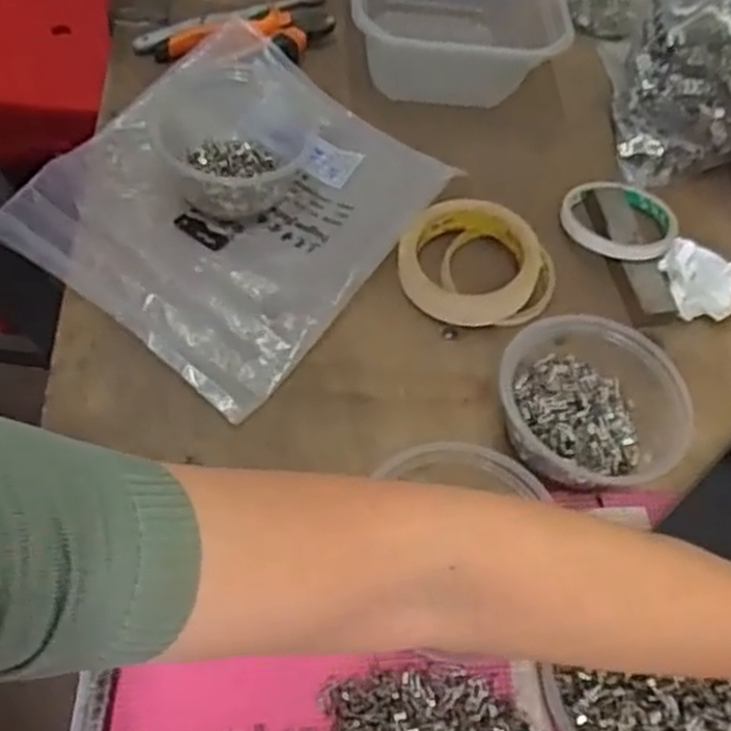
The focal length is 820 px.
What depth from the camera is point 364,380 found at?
0.54 meters

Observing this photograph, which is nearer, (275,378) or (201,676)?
(201,676)

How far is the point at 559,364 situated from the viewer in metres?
0.54

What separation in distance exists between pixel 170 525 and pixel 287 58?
19.71 inches

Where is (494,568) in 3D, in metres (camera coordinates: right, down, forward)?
(0.051, 0.080, 0.324)

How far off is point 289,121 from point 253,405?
25.1 centimetres

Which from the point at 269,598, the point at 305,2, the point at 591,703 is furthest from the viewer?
the point at 305,2

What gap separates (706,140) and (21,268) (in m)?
0.65

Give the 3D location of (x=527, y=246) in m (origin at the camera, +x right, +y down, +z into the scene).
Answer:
(0.115, -0.085, 0.590)

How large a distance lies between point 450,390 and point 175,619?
324 mm

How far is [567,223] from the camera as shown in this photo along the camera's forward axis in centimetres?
62.6

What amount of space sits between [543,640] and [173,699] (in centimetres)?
19.9

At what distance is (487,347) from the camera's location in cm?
57.2

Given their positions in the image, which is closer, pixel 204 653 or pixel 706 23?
pixel 204 653

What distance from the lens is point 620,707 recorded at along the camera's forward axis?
15.47 inches

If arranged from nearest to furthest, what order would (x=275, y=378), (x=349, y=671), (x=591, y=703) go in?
1. (x=591, y=703)
2. (x=349, y=671)
3. (x=275, y=378)

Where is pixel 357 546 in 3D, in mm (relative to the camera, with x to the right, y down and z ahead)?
(-3, 67, 300)

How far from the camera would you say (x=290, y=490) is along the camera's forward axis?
30.2cm

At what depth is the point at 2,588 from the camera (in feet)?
0.73

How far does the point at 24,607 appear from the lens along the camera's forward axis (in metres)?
0.23

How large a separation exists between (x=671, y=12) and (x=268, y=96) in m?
0.31

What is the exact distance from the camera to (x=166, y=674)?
16.70 inches

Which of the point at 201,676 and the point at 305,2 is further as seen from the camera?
the point at 305,2
